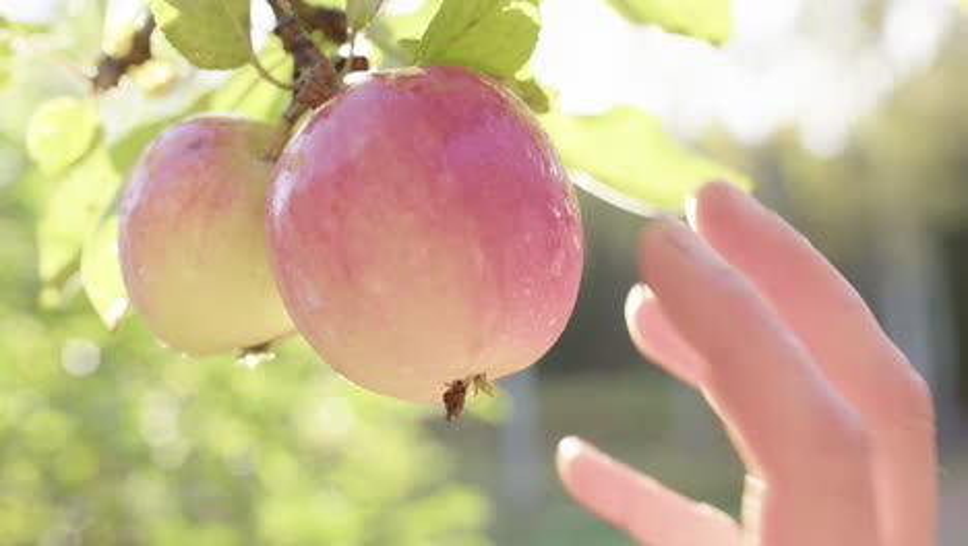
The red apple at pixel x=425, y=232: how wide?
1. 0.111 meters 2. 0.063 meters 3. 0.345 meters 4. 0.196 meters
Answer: 2.
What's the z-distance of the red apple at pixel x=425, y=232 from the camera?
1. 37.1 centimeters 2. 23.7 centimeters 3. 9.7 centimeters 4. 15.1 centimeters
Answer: 1.
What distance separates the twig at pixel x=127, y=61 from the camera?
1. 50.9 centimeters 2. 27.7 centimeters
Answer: 1.
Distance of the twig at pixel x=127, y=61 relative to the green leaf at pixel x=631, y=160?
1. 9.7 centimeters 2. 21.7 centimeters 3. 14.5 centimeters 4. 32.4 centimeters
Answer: 3.
